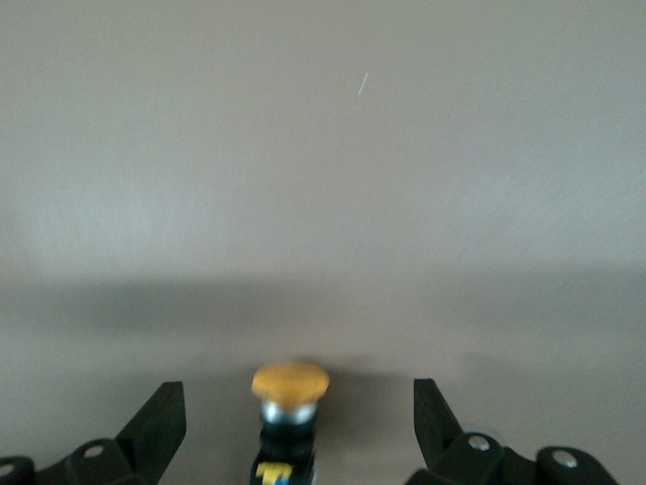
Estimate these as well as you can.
fingertip plane to the button seen at 290,404 ... 2.6 cm
side shift to align with the button seen at 290,404 ... 0.6 cm to the left
Up/down (gripper camera) from the gripper's centerline to the button seen at 290,404 ... Down
